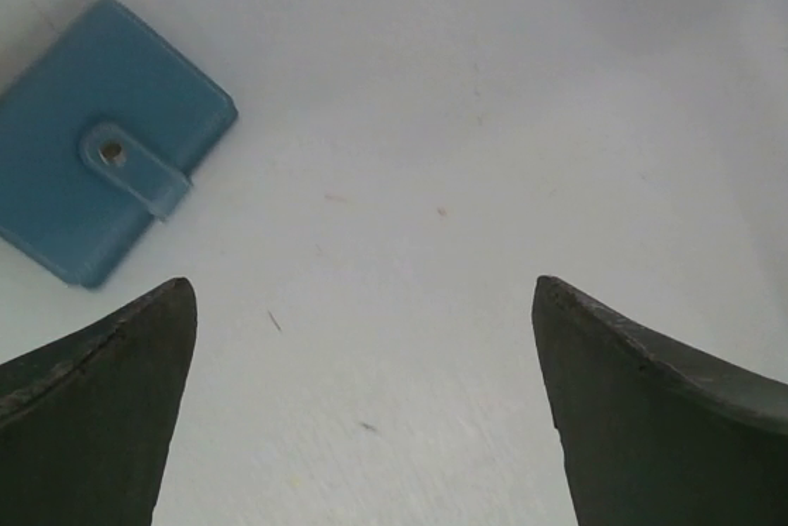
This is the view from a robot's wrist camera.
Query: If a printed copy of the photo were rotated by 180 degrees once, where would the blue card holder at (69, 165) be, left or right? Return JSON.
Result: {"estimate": "right"}
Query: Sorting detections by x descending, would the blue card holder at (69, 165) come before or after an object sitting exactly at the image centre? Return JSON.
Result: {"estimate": "after"}
